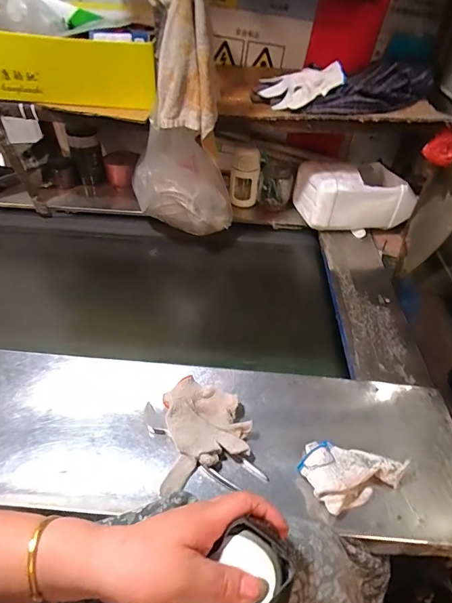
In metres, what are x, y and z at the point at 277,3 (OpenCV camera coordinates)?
(0.120, -0.687, 0.870)

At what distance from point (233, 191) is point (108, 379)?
0.663m

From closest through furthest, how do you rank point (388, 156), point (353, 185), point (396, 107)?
point (396, 107) → point (353, 185) → point (388, 156)

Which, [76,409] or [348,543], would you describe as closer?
[348,543]

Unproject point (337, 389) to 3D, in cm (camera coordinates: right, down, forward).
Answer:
(17.3, 13.5, 58.7)

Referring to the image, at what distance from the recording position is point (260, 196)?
3.411 feet

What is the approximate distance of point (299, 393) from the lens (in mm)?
579

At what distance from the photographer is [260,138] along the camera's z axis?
1.045 m

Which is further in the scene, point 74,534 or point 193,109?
point 193,109

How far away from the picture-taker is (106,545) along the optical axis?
10.19 inches

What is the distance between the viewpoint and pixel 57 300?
985 mm

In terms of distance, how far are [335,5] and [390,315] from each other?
76.3 cm

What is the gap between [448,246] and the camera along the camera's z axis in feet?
2.887

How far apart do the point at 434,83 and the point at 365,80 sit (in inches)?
6.60

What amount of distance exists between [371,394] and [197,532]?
1.331ft

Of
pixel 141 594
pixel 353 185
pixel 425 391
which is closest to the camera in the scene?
pixel 141 594

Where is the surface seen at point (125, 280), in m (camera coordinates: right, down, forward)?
(-0.251, -0.052, 0.944)

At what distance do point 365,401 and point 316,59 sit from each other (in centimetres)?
86.4

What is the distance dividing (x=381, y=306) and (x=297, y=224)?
0.328 metres

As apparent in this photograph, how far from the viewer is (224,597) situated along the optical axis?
0.258m

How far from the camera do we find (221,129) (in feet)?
2.825

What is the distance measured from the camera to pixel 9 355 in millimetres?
602

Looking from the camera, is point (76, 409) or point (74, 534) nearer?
point (74, 534)
